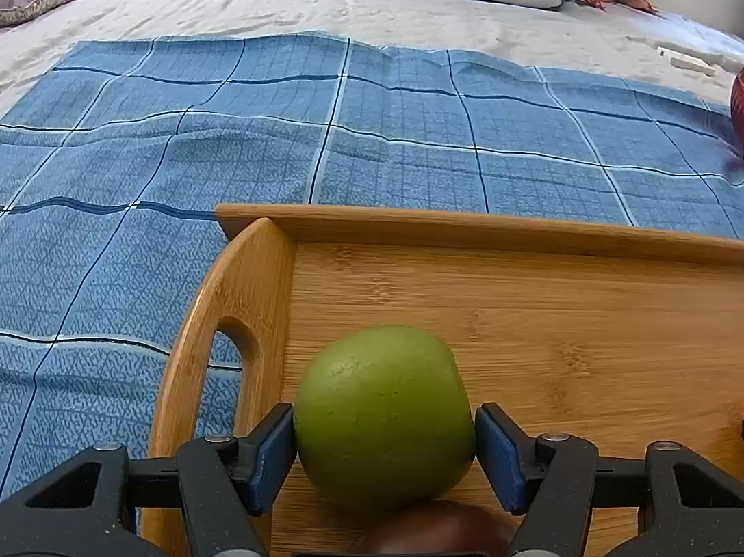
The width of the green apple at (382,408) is 0.048 m.
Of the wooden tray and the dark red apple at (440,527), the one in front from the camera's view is the dark red apple.
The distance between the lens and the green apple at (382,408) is 0.128 m.
